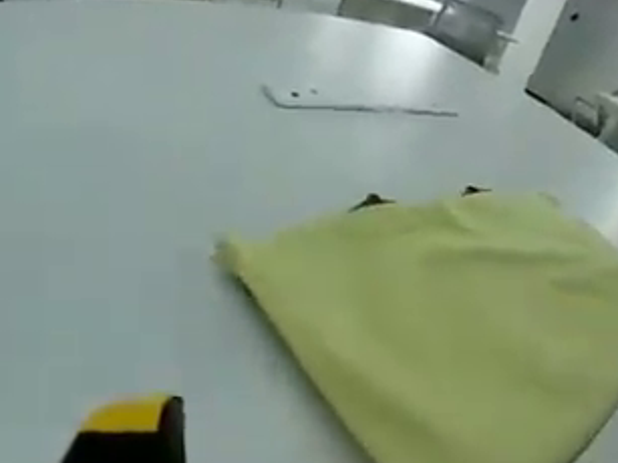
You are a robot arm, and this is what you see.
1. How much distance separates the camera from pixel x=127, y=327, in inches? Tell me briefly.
I'd estimate 7.7 inches.
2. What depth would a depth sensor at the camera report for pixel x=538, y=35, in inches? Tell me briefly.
Maybe 149.8 inches.
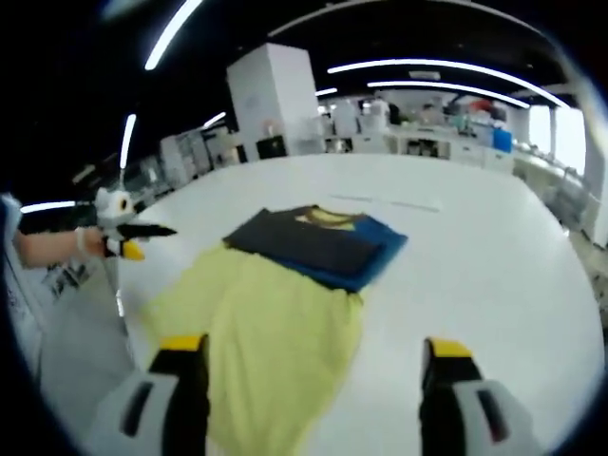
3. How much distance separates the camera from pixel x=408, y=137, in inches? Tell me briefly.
I'd estimate 78.6 inches.
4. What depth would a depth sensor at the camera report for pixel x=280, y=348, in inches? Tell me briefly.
Maybe 7.6 inches.
